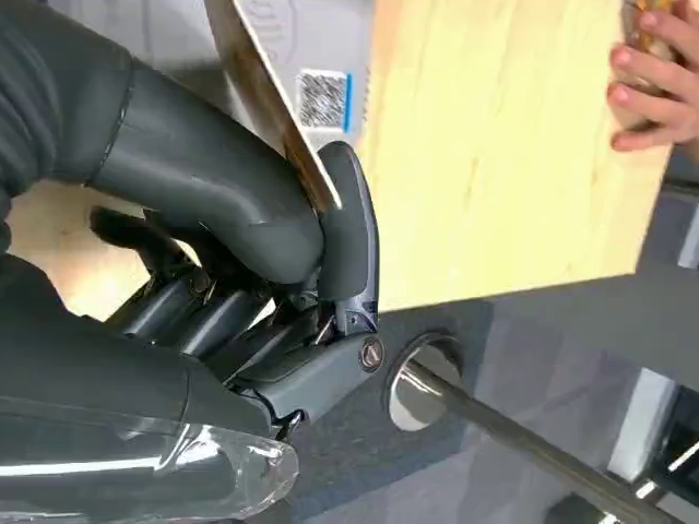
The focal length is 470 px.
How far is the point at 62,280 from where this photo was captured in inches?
6.92

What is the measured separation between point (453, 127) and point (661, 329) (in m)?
0.830

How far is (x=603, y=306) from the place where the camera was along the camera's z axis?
38.07 inches

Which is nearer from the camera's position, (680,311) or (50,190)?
(50,190)

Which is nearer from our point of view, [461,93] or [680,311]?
[461,93]

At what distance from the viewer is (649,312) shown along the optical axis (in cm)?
90.3

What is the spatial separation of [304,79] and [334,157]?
0.218 feet

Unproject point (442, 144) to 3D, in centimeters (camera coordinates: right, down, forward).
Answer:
(5.3, -6.7, 26.9)

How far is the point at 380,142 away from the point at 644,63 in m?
0.255

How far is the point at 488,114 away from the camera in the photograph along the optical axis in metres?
0.286

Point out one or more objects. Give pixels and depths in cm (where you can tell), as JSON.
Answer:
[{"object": "white sensor", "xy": [323, 100], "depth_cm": 18.1}, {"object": "thin card", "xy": [259, 82]}]

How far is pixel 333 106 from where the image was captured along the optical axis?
0.604 ft

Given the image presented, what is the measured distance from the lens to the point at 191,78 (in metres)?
0.157

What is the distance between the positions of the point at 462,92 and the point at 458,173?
46 millimetres

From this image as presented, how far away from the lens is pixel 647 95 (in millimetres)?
376

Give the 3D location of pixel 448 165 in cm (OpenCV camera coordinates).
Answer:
(5.7, -5.6, 27.6)

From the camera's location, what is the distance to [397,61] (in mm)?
234

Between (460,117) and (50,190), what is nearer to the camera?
(50,190)
